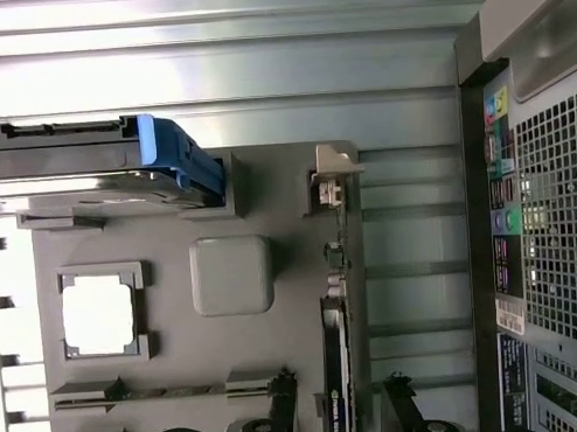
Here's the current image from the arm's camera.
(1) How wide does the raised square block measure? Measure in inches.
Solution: 1.2
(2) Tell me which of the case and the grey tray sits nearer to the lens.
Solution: case
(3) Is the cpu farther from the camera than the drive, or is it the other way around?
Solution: cpu
